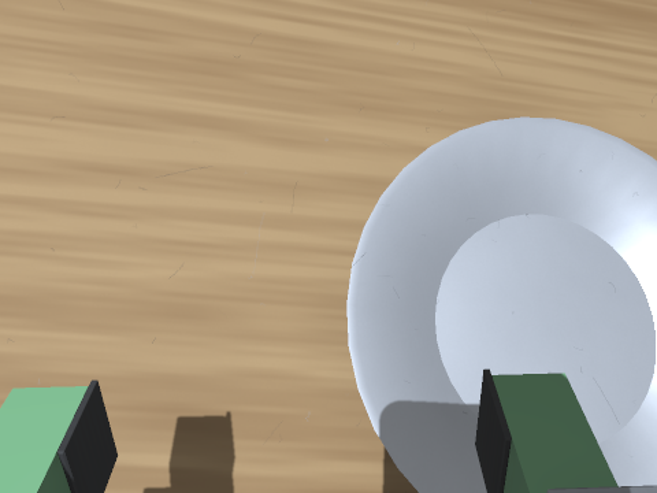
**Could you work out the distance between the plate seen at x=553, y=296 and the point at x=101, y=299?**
0.154 meters

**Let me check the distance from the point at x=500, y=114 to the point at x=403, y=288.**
0.087 meters

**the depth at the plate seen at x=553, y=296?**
0.229 meters

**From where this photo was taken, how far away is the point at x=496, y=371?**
0.218 meters

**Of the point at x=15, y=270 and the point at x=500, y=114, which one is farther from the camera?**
The point at x=500, y=114

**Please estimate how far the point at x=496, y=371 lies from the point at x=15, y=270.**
0.159 meters

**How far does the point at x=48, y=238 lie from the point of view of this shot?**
0.211 meters

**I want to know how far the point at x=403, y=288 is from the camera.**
0.213 meters

